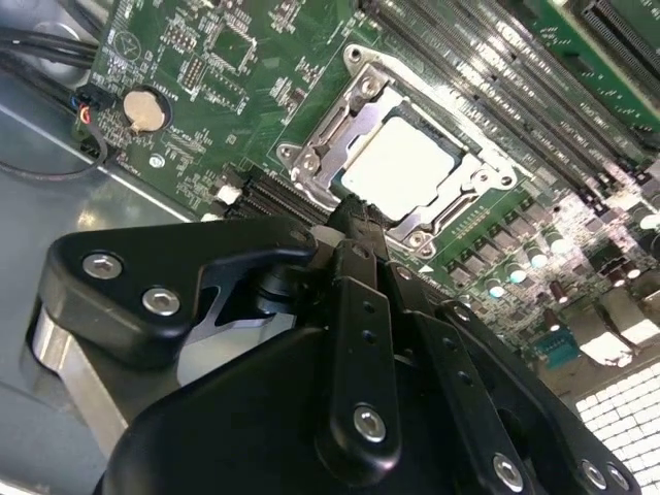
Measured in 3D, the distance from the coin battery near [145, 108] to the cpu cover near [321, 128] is 8 cm.
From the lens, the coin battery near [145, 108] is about 19 cm away.
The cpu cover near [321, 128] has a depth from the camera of 19 cm.
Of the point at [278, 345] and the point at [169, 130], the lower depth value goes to the point at [278, 345].
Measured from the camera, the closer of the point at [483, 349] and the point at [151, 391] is the point at [151, 391].
